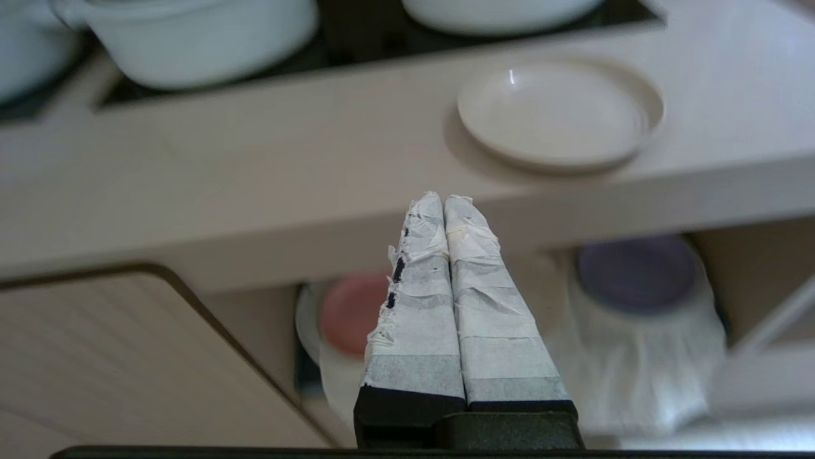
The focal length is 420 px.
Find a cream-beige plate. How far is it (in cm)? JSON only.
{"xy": [564, 112], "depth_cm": 44.5}
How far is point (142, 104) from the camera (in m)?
0.57
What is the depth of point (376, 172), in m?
0.42
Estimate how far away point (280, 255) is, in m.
0.41
